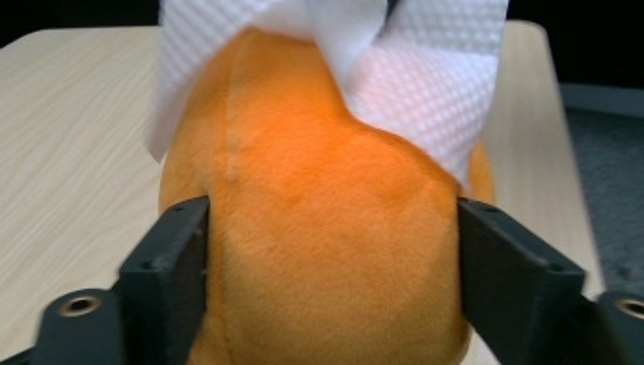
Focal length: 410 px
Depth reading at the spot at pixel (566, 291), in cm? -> 6.5 centimeters
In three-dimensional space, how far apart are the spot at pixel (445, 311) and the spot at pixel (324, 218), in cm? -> 3.2 centimeters
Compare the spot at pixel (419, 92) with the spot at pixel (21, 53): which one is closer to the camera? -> The spot at pixel (419, 92)
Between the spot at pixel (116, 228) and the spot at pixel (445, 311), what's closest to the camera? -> The spot at pixel (445, 311)
